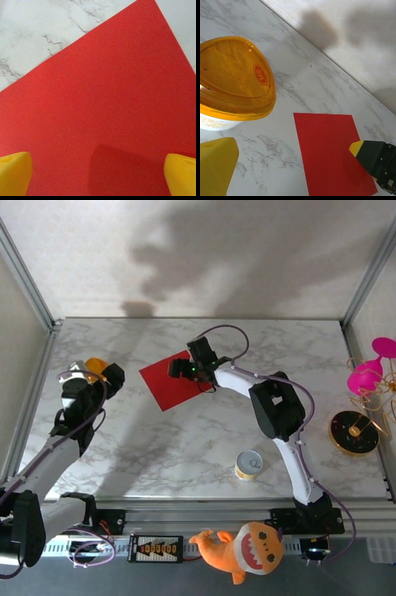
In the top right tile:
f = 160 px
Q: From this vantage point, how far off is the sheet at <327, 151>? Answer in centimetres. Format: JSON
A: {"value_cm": 33.3}
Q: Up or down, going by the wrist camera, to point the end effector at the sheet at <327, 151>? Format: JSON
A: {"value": "down"}
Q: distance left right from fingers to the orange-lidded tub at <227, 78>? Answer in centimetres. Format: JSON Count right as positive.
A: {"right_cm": -8.8}
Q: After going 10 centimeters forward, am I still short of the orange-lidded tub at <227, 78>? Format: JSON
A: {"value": false}
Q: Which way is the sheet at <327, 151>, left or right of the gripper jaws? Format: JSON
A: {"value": "right"}
